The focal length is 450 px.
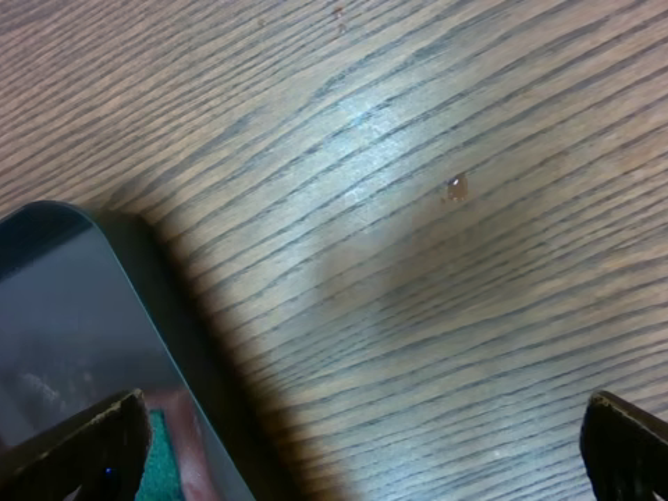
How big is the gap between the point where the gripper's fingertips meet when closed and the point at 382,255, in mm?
109

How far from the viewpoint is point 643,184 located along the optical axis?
0.573ft

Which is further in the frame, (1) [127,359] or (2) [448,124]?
(1) [127,359]

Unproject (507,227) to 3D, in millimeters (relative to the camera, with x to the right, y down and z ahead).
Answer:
(74, -10, 187)

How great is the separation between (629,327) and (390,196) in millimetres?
117

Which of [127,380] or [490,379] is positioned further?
[127,380]

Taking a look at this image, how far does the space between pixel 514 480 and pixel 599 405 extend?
14.4 centimetres

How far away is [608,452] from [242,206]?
0.165 metres

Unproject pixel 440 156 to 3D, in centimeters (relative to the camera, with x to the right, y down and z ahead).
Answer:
(4.5, -4.0, 18.7)

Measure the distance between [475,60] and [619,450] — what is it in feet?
0.498

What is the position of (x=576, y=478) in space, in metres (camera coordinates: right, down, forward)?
(0.111, 0.104, 0.199)

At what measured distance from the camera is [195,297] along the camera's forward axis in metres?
0.216

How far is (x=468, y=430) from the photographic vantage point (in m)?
0.204

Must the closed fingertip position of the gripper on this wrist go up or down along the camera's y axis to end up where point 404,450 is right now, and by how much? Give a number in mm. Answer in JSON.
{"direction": "down", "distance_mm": 60}

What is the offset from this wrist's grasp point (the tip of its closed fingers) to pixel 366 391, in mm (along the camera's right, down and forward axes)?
(9, 31, 114)

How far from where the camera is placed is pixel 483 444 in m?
0.204

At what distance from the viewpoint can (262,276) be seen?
20.9 centimetres

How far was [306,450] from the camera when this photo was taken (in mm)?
219

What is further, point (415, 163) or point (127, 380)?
point (127, 380)

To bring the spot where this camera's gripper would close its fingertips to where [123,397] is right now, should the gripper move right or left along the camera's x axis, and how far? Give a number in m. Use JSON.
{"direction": "left", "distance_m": 0.047}

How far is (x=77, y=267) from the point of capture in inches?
8.70

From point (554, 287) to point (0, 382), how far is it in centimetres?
27.3

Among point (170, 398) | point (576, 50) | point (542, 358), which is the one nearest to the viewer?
point (576, 50)

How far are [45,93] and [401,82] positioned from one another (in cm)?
16.2

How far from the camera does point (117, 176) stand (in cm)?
21.3

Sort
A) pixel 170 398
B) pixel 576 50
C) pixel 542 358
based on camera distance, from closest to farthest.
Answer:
pixel 576 50, pixel 542 358, pixel 170 398

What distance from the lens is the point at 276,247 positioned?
8.10 inches
